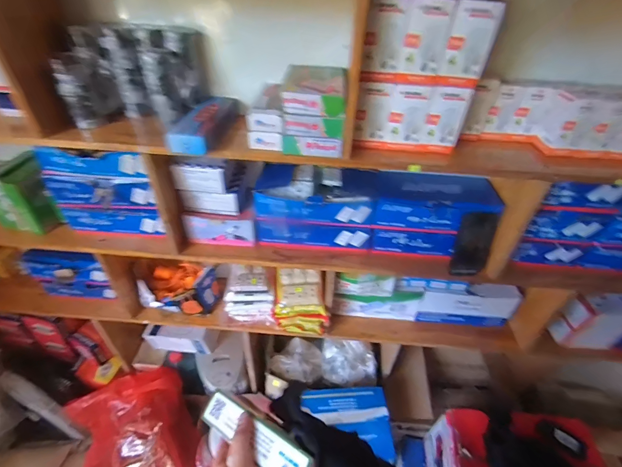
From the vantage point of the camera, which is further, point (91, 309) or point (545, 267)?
point (91, 309)

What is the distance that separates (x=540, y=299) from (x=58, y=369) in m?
1.652

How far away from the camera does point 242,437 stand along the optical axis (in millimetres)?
355

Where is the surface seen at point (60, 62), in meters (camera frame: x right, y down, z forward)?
(-0.487, -0.330, 0.632)

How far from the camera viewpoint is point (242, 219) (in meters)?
0.836

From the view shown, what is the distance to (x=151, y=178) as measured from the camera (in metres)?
0.692

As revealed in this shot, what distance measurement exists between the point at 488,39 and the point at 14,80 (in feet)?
2.740

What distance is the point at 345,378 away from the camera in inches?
43.48

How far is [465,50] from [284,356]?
3.494 ft

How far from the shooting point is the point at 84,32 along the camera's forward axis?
2.151 feet

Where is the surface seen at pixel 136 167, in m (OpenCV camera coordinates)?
(-0.388, -0.146, 0.725)

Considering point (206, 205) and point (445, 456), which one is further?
point (445, 456)

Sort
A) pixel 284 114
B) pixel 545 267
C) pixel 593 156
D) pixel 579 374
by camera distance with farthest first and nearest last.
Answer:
pixel 579 374 → pixel 545 267 → pixel 593 156 → pixel 284 114

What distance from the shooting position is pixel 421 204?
0.759 meters

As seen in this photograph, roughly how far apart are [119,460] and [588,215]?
147.7 cm

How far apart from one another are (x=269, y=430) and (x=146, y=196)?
25.12 inches

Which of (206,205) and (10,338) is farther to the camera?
(10,338)

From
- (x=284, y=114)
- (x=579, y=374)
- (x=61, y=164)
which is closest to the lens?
(x=284, y=114)

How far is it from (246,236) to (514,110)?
0.674 meters

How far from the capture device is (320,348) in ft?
4.051

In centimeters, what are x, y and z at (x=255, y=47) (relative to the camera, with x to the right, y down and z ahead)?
(-19.2, -64.1, 112.7)

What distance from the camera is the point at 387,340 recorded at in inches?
42.00

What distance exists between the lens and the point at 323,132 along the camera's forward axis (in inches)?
23.90
